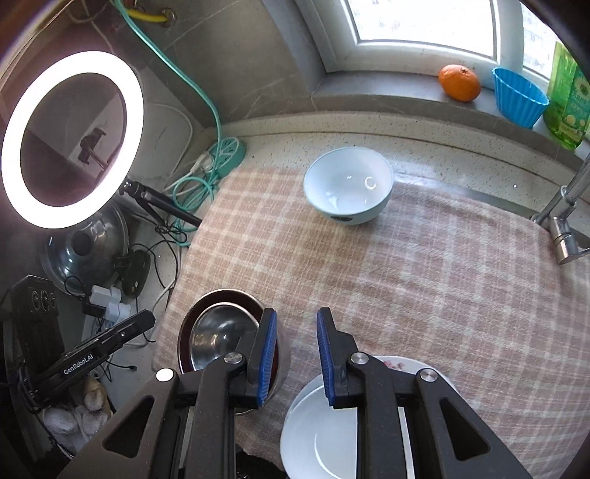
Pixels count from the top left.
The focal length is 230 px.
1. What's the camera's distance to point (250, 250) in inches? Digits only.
13.5
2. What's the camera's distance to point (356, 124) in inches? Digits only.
14.7
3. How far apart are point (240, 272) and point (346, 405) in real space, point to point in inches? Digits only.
11.4
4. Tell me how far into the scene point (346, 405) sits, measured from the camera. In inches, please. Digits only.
2.5
